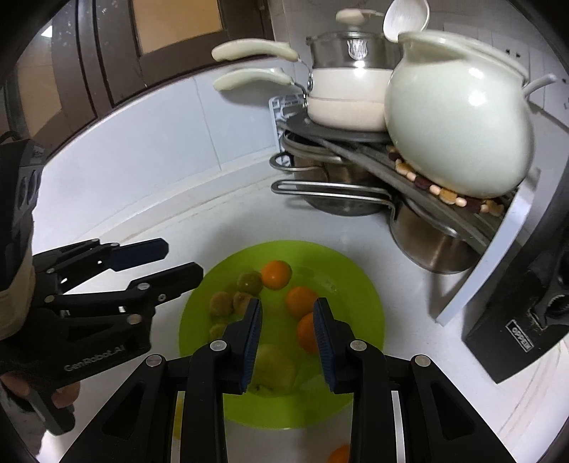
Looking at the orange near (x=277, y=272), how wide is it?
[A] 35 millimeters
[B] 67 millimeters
[A]
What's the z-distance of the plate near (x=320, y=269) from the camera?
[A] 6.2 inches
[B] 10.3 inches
[B]
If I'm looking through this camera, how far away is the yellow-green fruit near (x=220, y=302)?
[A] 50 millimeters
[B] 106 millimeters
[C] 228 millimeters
[C]
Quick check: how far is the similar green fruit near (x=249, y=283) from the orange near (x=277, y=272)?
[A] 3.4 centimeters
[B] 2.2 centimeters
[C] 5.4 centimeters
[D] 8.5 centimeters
[A]
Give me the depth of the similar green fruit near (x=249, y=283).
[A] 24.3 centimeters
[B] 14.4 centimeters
[A]
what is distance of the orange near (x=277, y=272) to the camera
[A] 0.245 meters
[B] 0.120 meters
[A]
